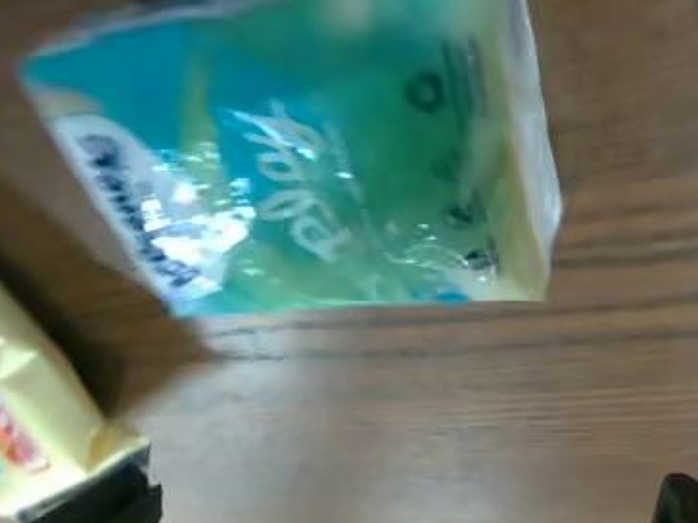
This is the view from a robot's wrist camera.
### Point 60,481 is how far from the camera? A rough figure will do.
7 inches

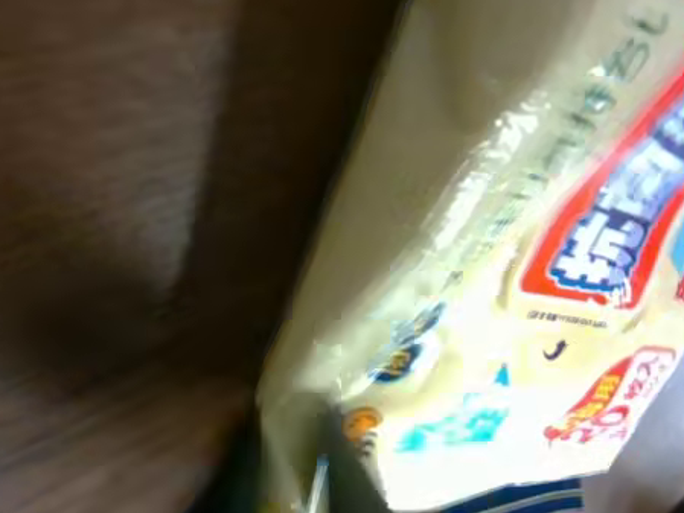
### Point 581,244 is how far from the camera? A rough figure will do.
4 inches

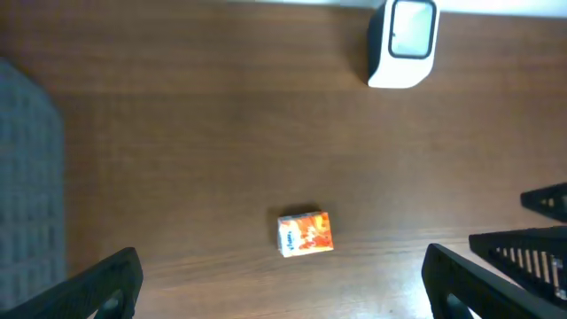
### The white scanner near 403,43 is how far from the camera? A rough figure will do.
16 inches

